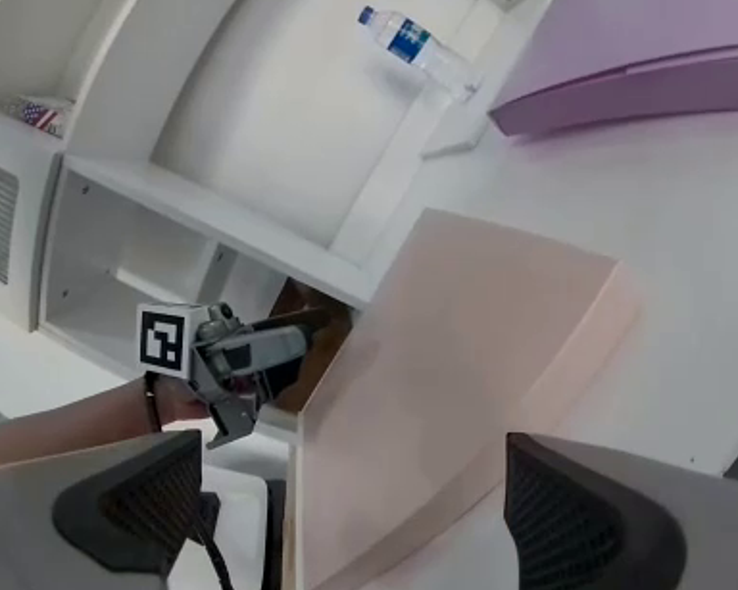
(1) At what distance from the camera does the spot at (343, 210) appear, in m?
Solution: 0.624 m.
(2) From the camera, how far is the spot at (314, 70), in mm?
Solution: 502 mm.
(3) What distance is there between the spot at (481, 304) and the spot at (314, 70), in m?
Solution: 0.592 m.
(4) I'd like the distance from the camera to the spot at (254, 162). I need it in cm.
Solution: 55.2 cm.
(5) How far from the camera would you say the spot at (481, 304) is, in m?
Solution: 0.188 m.
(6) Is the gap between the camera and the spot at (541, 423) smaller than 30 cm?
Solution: Yep.
